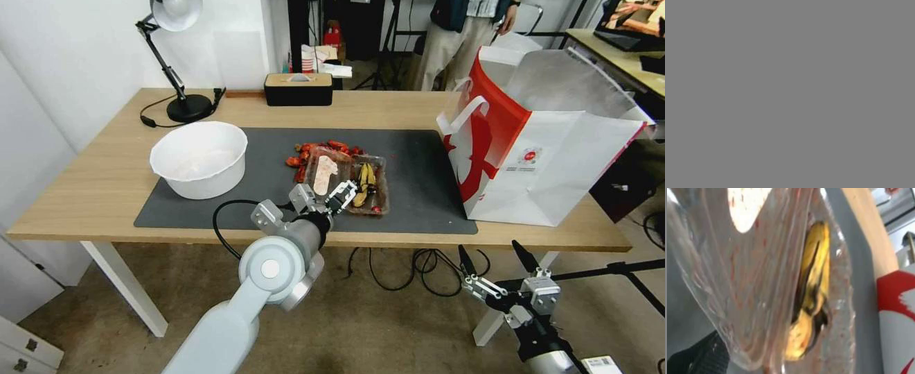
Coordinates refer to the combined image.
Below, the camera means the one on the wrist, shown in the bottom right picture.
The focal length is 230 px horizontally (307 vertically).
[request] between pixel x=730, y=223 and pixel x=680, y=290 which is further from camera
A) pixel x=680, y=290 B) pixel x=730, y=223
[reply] B) pixel x=730, y=223
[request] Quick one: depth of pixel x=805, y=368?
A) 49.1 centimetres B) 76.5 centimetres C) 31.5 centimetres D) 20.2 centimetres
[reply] D) 20.2 centimetres
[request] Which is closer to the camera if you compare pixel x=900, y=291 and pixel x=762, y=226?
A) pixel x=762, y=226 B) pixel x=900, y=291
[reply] A) pixel x=762, y=226
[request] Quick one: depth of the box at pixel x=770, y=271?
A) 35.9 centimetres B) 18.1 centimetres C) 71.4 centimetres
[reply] B) 18.1 centimetres
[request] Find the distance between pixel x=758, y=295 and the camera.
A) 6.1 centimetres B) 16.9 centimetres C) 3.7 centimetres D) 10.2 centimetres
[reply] B) 16.9 centimetres
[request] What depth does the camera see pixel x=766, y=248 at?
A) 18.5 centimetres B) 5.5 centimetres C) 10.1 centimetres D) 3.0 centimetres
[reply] A) 18.5 centimetres
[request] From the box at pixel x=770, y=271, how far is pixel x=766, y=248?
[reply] 1.5 centimetres
